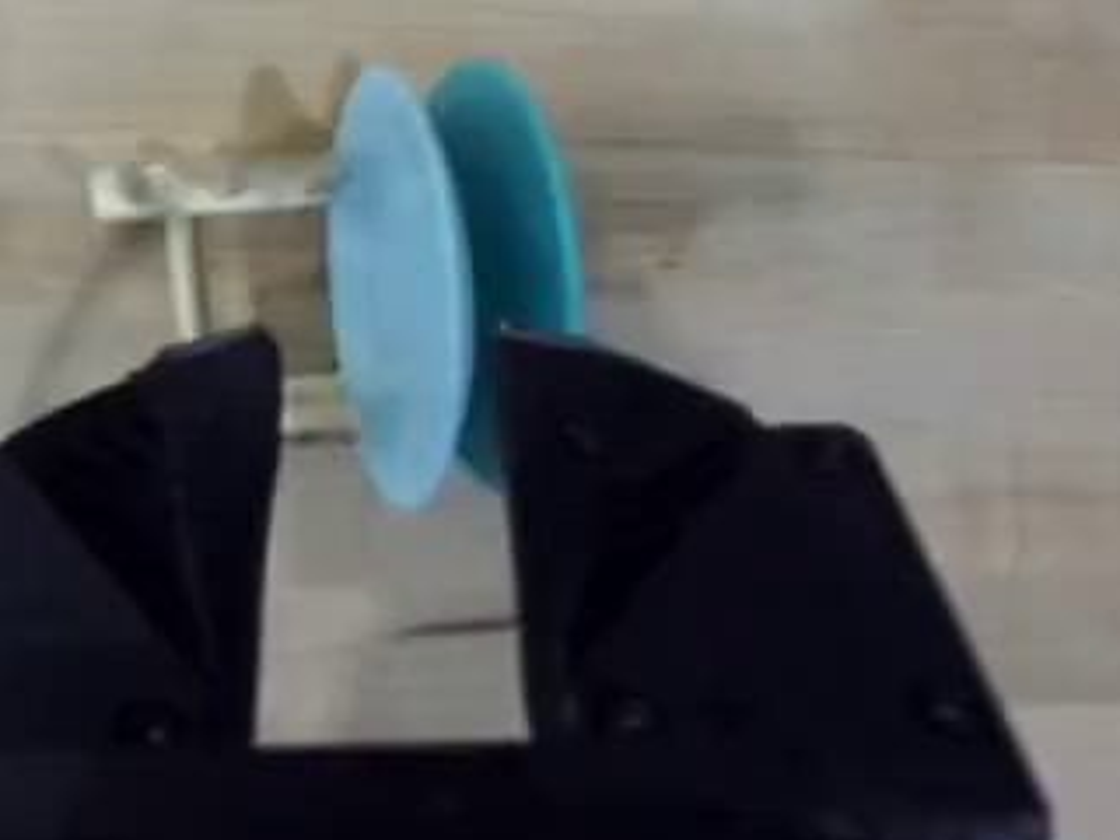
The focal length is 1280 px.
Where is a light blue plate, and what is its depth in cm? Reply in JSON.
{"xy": [404, 323], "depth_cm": 32.2}
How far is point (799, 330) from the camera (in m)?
0.42
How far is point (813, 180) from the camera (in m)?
0.42
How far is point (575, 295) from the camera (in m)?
0.28
